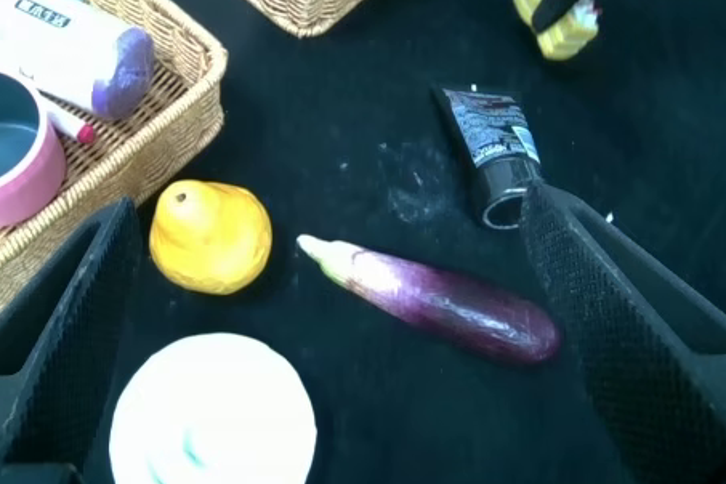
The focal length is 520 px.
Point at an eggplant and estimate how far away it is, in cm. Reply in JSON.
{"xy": [449, 305], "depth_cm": 31.3}
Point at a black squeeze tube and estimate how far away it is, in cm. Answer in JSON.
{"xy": [499, 162], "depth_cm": 35.1}
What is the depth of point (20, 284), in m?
0.291
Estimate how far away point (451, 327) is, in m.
0.313
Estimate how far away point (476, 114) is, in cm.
38.7
